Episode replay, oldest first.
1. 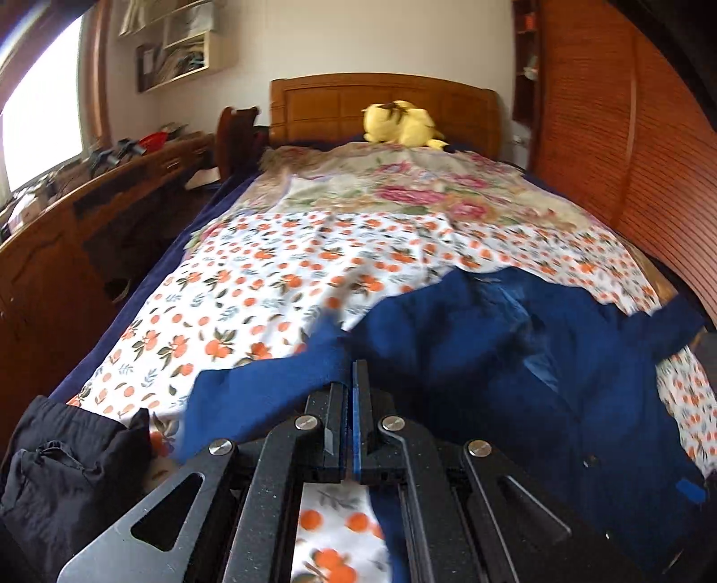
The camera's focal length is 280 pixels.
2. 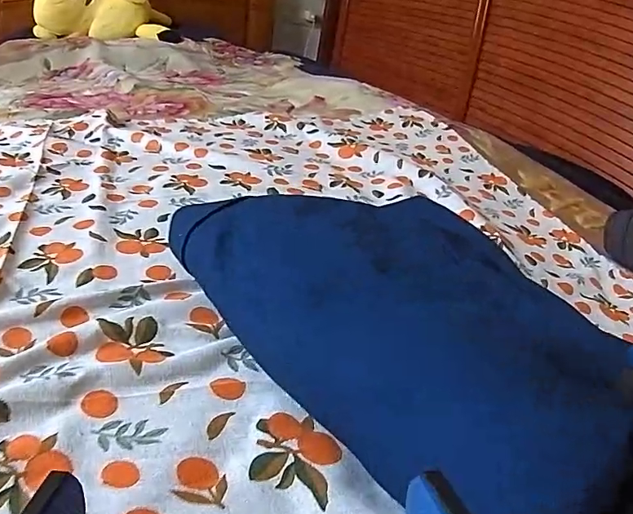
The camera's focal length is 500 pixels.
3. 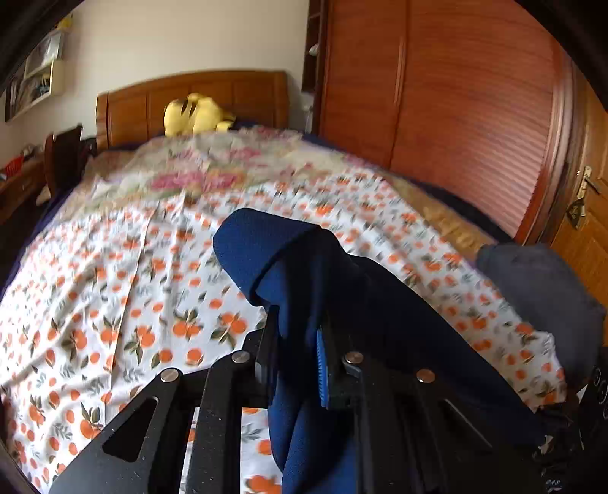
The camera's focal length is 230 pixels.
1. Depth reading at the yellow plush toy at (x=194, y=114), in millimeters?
1086
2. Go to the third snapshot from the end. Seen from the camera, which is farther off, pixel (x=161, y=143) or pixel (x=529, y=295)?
pixel (x=161, y=143)
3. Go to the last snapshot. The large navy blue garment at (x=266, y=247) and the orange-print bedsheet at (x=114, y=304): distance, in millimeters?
353
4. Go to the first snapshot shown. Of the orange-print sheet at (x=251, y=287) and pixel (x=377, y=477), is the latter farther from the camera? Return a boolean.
False
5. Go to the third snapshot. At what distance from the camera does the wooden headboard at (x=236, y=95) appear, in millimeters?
1292
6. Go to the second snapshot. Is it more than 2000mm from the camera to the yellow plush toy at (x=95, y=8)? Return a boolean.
False
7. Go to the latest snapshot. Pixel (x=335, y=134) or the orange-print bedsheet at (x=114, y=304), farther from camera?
pixel (x=335, y=134)
